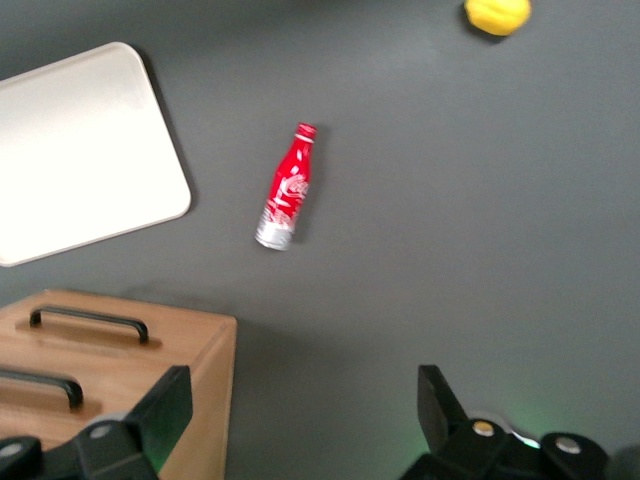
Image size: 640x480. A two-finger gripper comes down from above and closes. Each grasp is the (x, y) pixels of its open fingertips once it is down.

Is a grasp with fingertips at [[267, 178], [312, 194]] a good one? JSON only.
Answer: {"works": true}

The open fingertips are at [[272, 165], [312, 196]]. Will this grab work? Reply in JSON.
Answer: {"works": true}

